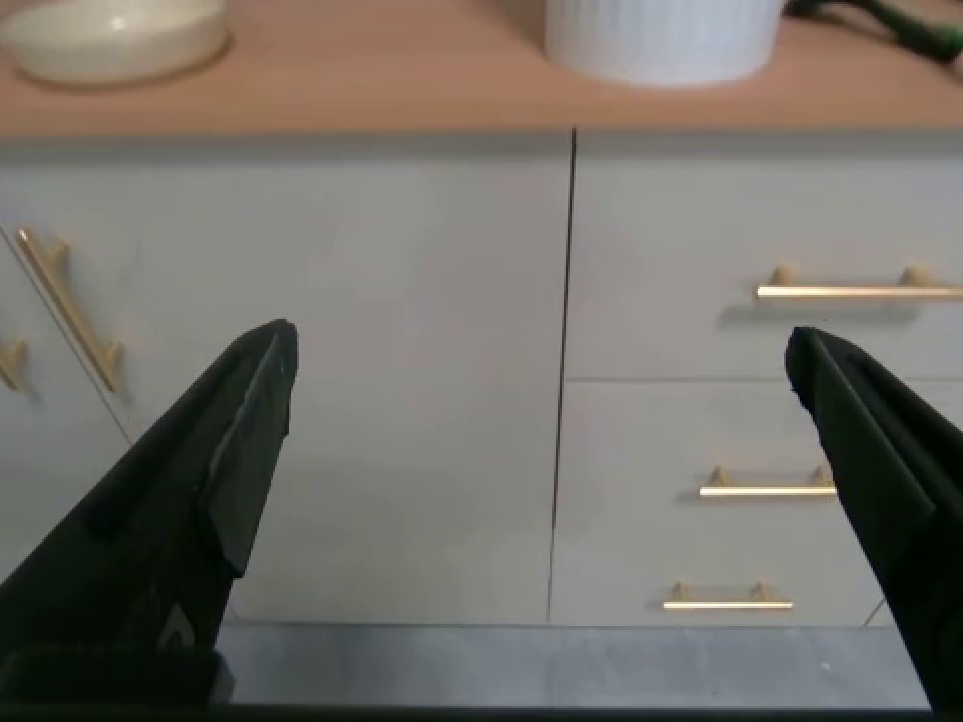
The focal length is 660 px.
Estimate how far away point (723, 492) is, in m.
0.614
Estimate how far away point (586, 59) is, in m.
0.385
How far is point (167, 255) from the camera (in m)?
0.458
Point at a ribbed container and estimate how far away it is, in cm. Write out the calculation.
Position in the image: (665, 37)
Opposite edges: (544, 43), (773, 43)
Size in the image = 773 - 544 = 229 px
True size ≈ 13.5 cm
Depth = focal length · true size / size in the image = 660 · 13.5 / 229 = 38.9 cm
